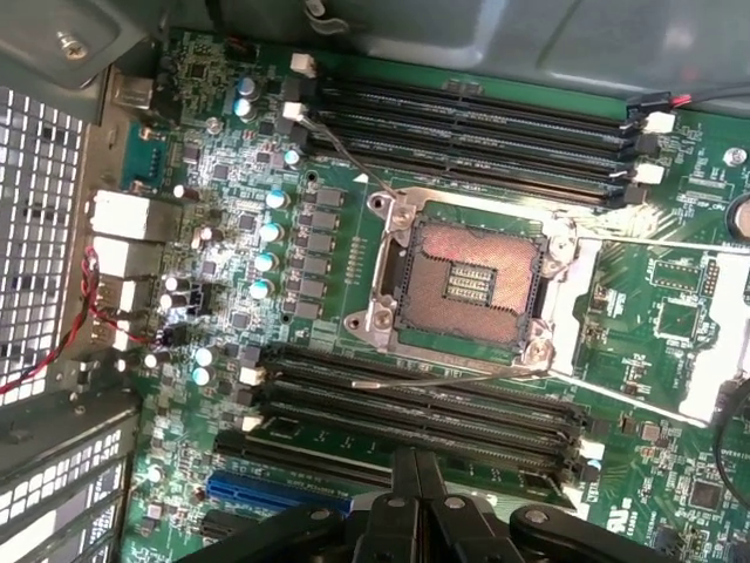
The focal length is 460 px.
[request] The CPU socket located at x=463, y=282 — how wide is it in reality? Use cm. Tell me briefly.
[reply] roughly 5.9 cm
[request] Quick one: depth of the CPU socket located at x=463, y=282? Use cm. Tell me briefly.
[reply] Roughly 20.8 cm.
